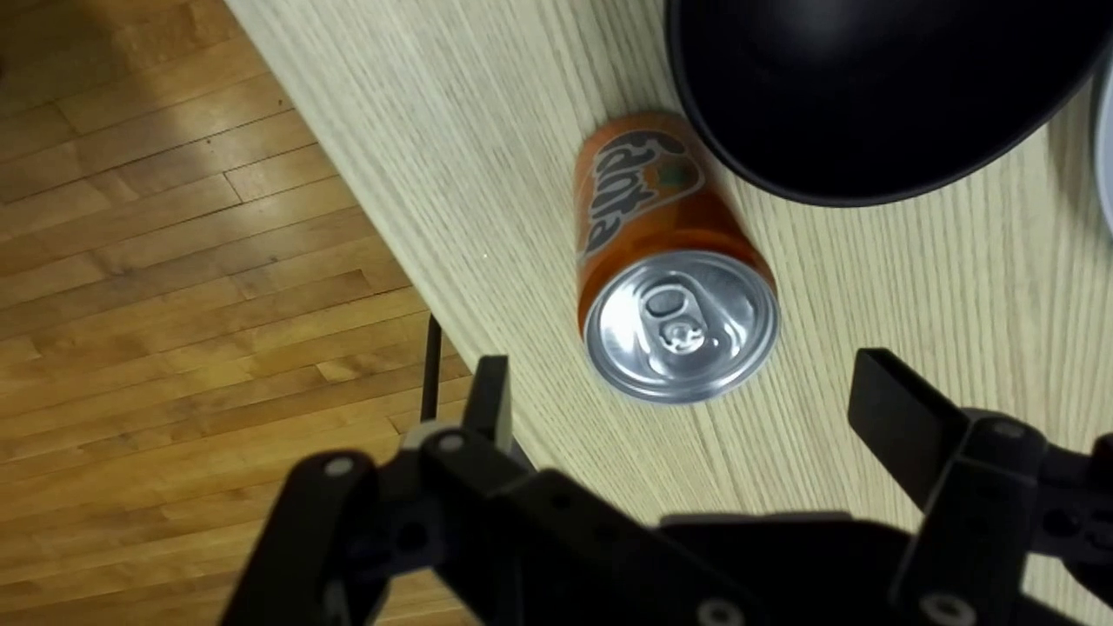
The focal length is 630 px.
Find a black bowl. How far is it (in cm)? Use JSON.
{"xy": [869, 104], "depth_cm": 21.7}
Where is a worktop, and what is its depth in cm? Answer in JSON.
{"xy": [782, 427], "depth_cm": 34.5}
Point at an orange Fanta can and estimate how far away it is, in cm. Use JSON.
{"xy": [674, 225], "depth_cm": 16.8}
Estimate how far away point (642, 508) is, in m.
0.39
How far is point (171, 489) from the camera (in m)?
1.52
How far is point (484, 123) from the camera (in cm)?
24.7
